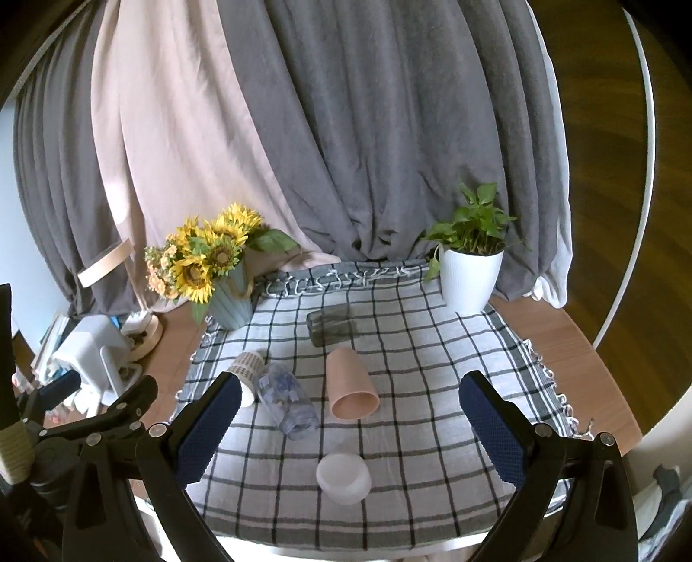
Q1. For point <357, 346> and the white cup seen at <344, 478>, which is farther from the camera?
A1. That's point <357, 346>.

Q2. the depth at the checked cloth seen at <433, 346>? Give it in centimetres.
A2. Its depth is about 49.3 cm.

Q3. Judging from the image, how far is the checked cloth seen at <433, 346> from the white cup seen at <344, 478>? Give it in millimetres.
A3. Approximately 308 mm.

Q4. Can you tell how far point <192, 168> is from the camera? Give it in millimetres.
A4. It's 507 mm away.

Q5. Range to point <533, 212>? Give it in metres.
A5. It's 0.432 m away.

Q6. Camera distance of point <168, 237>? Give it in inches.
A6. Looks like 16.8 in.

